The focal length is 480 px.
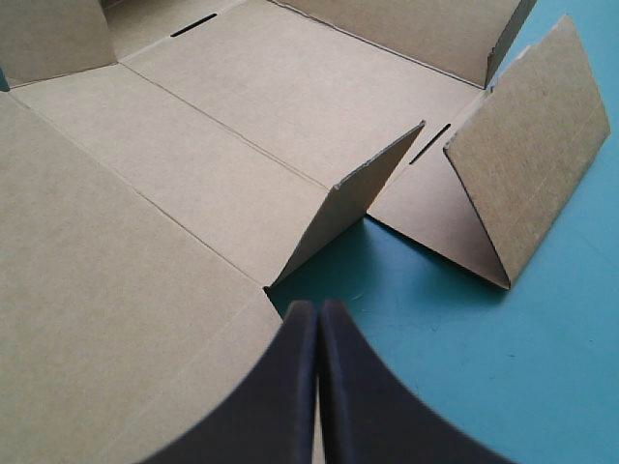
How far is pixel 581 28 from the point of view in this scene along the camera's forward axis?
48.3cm

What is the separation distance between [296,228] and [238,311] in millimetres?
70

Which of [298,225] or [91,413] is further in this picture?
[298,225]

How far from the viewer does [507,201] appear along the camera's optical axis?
284mm

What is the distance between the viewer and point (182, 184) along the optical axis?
1.106 ft

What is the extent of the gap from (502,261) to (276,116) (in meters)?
0.20

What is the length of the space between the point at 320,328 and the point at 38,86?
0.40 meters

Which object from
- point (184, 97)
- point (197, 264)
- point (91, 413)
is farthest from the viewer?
point (184, 97)

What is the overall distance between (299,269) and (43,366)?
14.5cm

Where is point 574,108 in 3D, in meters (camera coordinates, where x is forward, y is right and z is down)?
(0.340, 0.188, -0.071)

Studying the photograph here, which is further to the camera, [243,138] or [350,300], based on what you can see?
[243,138]

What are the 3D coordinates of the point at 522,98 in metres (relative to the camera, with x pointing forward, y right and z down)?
(0.298, 0.132, -0.069)

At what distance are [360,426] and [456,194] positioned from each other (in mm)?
290

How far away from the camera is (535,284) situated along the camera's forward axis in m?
0.29

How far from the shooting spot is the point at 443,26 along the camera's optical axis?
1.382 ft

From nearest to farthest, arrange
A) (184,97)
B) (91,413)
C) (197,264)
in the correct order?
1. (91,413)
2. (197,264)
3. (184,97)

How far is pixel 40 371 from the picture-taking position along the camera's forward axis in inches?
9.49

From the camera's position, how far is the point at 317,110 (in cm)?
39.4

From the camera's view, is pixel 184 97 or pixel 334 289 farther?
pixel 184 97

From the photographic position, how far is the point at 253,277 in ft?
0.95

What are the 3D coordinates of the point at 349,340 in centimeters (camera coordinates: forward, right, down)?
(9.6, 0.8, 2.6)

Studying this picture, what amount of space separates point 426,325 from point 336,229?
76 mm

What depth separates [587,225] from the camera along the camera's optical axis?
12.70 inches
